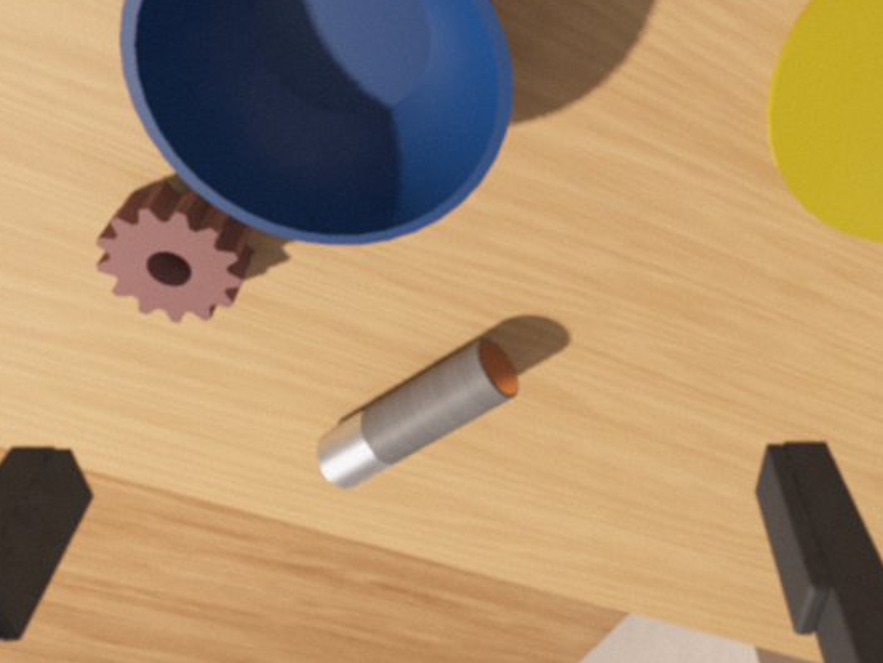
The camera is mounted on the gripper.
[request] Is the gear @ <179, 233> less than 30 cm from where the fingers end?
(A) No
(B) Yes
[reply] B
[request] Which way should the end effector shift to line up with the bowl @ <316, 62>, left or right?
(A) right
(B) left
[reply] B
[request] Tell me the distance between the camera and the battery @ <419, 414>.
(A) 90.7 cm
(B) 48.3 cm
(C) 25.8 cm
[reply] C
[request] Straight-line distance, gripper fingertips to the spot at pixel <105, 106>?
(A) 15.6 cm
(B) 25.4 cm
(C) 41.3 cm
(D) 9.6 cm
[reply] A
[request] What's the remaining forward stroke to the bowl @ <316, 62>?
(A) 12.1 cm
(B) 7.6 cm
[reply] A
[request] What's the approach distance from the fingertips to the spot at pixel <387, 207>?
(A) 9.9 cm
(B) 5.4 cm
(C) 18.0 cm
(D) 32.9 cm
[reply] A
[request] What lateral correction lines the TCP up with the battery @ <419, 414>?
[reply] left: 1.9 cm
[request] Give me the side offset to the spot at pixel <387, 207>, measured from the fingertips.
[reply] left: 2.0 cm
